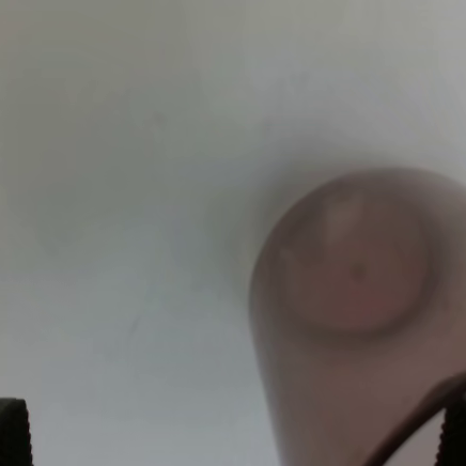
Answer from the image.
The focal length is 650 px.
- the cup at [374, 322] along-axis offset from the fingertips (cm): 5.2
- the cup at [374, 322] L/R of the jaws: right
